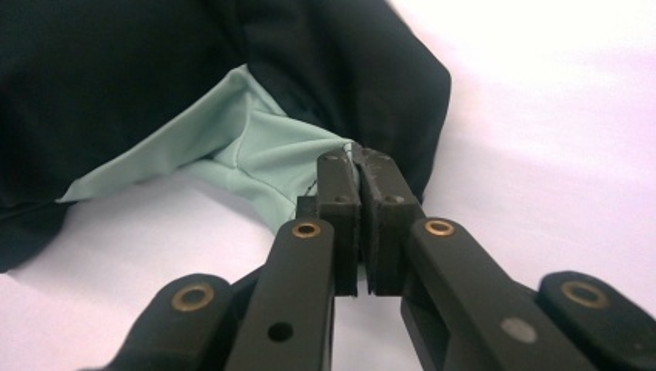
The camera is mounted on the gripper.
dist the stretched mint panel seen at (263,147) to the garment seen at (140,70): 7.5 centimetres
distance from point (30,56) to point (113,152): 5.3 centimetres
distance between point (23,251) and point (599,33): 35.0 centimetres
lens-to-stretched mint panel seen at (263,147) distance: 16.0 centimetres
line length point (184,192) to point (133,25): 9.0 centimetres
